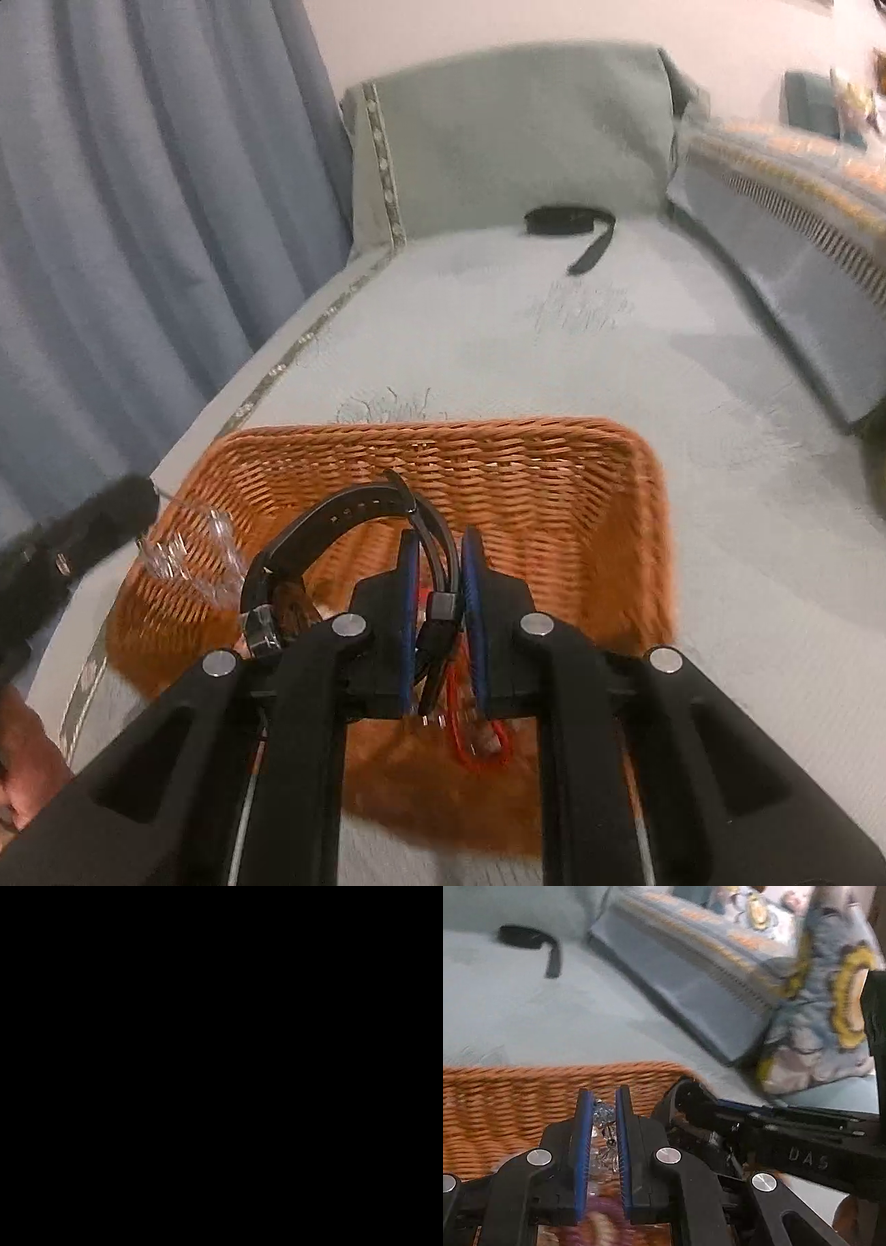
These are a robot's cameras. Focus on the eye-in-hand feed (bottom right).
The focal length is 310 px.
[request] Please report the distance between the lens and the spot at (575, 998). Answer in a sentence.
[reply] The camera is 55.7 cm from the spot at (575, 998).
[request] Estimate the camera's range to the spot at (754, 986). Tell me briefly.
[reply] 56.2 cm or so.
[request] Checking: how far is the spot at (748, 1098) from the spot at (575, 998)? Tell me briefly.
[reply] Roughly 36.2 cm.
